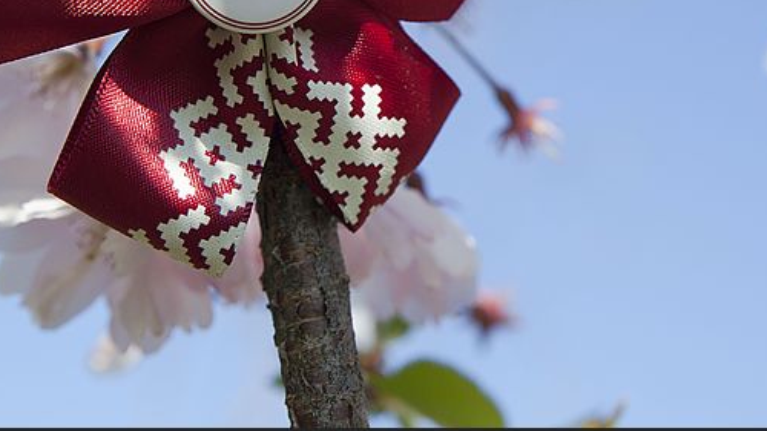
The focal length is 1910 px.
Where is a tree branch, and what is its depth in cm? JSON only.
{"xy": [309, 301], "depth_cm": 30.0}
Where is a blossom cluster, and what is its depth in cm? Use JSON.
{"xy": [125, 267], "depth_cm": 34.1}
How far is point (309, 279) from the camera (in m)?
0.301
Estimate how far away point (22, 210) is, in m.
0.338
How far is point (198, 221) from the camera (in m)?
0.298
